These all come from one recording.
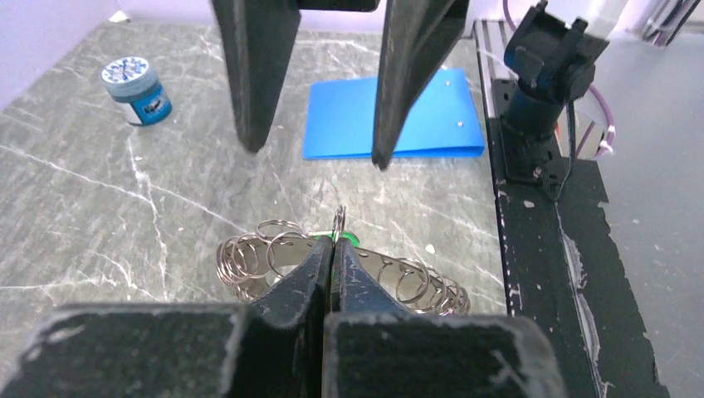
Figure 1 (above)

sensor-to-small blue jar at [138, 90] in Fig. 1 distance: 46.4 cm
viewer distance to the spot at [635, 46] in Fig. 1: 59.5 cm
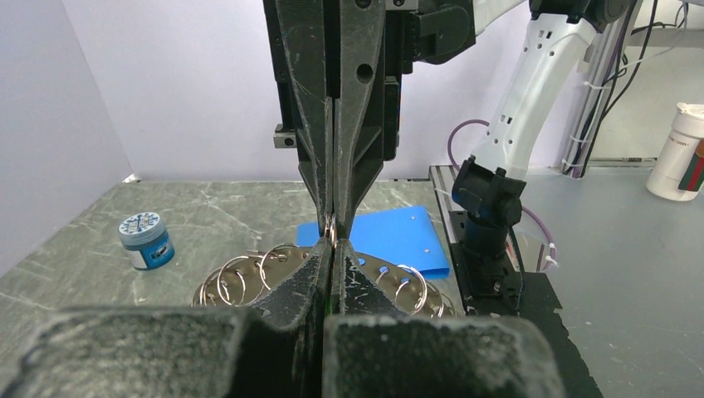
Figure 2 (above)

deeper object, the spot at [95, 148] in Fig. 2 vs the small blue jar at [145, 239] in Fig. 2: the spot at [95, 148] in Fig. 2
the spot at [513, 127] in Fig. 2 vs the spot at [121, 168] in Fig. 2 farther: the spot at [121, 168] in Fig. 2
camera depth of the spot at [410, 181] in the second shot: 76.9 cm
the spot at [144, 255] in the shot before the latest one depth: 37.8 cm
